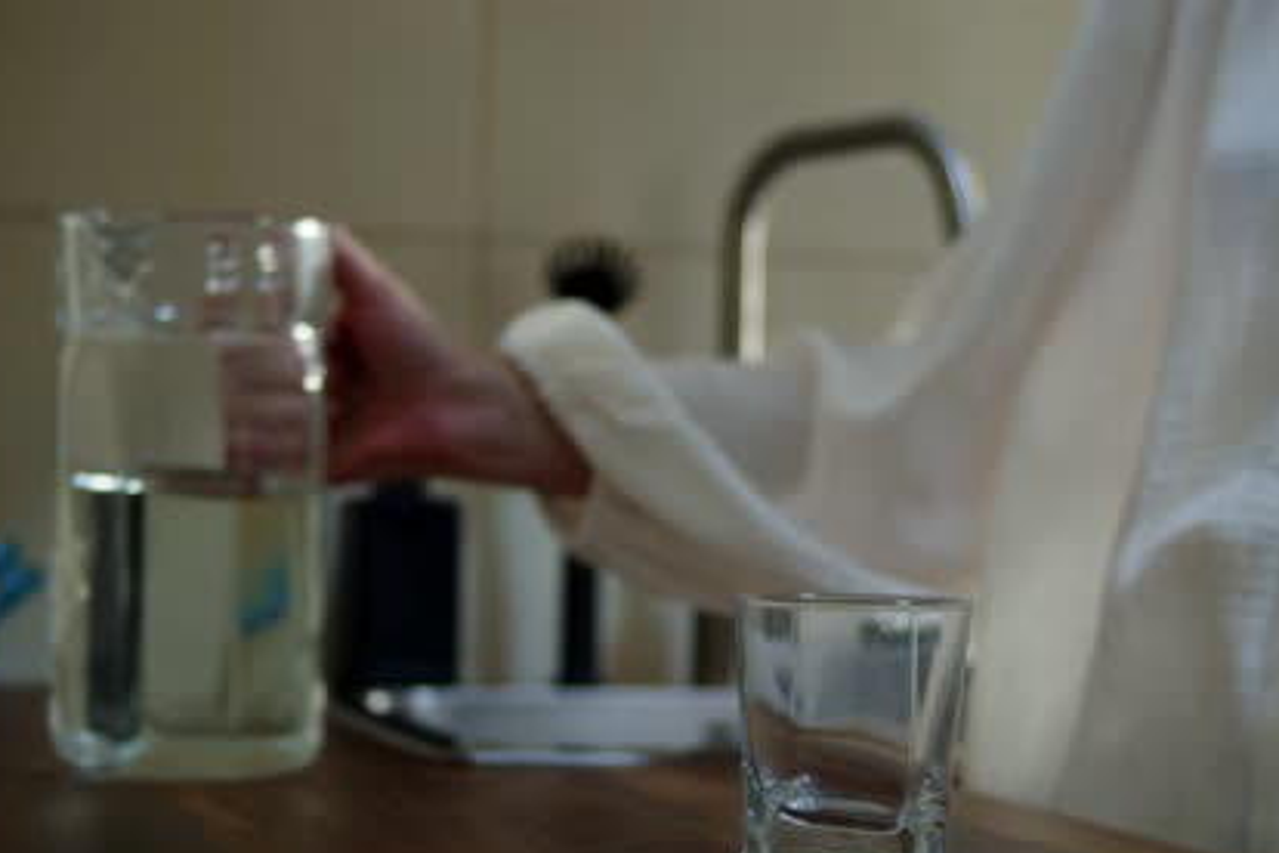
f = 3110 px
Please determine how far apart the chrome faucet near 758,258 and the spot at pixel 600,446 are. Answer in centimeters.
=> Roughly 41.0 cm.
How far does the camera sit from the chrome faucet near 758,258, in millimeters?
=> I'd say 1668 mm.
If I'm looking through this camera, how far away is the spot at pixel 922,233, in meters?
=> It's 1.725 m away.
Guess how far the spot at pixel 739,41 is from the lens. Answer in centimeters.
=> Around 166.4 cm.
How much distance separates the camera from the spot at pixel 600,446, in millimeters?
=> Maybe 1279 mm.
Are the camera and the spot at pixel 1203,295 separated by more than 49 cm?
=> yes
